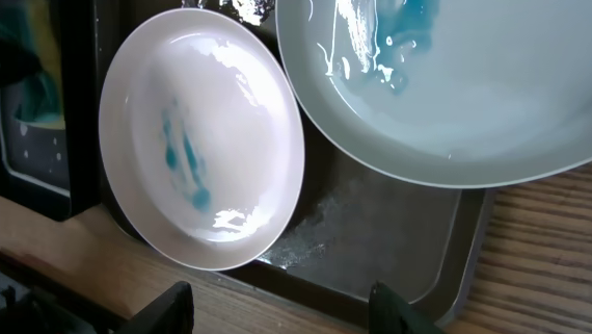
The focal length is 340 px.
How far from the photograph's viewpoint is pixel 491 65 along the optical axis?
17.3 cm

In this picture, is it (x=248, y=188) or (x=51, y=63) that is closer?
(x=248, y=188)

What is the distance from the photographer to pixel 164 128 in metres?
0.265

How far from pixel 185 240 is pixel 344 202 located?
0.450 ft

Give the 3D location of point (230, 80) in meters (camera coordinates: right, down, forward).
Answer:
(-0.046, -0.060, 0.233)

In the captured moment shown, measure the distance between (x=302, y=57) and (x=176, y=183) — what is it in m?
0.146

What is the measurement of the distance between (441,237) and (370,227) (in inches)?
1.62

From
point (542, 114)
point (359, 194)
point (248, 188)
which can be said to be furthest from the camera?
point (248, 188)

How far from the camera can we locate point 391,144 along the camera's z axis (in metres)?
0.193

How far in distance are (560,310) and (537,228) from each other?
4.5 centimetres

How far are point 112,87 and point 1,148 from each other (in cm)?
22.3

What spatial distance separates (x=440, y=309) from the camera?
192 mm

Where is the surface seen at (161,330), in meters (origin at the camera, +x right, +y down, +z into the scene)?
(-0.028, 0.034, 0.068)

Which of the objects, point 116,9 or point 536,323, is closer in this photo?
point 536,323

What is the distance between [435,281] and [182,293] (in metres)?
0.167

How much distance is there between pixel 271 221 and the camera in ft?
0.771

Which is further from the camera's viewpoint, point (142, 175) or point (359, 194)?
point (142, 175)

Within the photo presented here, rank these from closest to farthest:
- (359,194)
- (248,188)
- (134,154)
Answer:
(359,194) < (248,188) < (134,154)

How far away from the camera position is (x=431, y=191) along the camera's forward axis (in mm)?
195

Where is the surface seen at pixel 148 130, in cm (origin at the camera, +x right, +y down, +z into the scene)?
(-12.2, -3.0, 27.3)

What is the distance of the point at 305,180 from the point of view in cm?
22.6

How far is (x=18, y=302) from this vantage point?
35.6 cm

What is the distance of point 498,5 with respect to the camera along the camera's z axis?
167 mm
